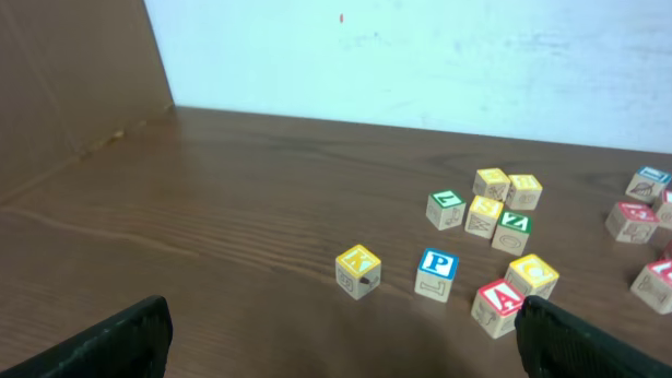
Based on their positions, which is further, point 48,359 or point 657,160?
point 657,160

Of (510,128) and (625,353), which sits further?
(510,128)

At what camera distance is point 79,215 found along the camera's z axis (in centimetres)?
42.6

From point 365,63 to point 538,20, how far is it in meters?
0.25

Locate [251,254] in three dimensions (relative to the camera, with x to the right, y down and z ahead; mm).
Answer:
(-86, 67, 366)

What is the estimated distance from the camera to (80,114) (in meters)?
0.53

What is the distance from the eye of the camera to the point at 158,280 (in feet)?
1.12

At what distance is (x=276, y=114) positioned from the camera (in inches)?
26.04

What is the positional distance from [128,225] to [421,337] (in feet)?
1.12

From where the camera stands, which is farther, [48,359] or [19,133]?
[19,133]

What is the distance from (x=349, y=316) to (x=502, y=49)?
430 millimetres

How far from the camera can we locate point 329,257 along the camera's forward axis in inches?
14.17

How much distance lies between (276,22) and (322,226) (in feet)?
1.19

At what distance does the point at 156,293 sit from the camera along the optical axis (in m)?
0.33

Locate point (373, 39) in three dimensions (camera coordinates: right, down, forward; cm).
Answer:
(5.7, -22.9, 54.4)

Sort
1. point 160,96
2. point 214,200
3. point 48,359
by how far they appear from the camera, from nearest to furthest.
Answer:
point 48,359 < point 214,200 < point 160,96

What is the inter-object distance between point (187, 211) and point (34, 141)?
0.25m

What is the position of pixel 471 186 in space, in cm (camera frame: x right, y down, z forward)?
(17.6, -0.4, 45.6)

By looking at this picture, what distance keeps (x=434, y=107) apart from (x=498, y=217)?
26.9 cm

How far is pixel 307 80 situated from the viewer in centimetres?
60.9

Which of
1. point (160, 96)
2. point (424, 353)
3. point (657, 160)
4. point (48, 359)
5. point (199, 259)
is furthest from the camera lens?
point (160, 96)

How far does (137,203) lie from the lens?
0.44m

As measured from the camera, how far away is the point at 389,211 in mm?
418
